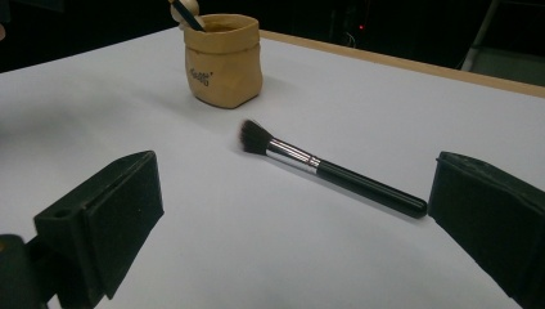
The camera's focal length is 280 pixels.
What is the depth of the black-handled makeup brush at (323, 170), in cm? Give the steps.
Physical size ≈ 14.3 cm
Edge pixels: (239, 132), (422, 216)
Size in pixels = √((422 − 239)² + (216 − 132)²) = 201 px
Depth = focal length × physical size ÷ size in pixels = 280 × 14.3 ÷ 201 = 19.9 cm
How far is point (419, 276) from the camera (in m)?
0.15
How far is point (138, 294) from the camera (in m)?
0.14
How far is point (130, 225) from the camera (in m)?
0.07
